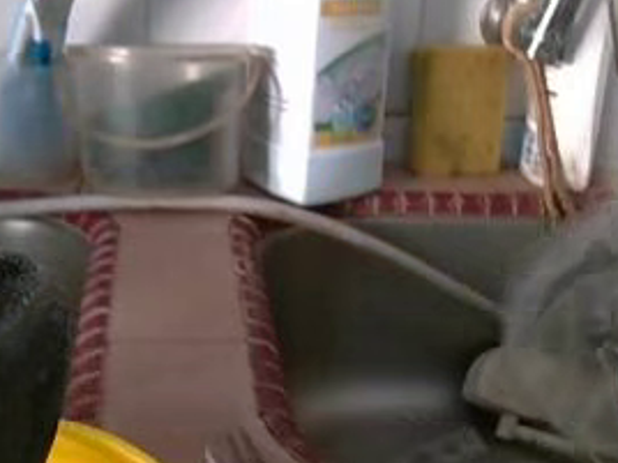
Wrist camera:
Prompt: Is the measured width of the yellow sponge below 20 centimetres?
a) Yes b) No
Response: a

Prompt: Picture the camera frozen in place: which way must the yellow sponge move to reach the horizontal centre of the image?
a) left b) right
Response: a

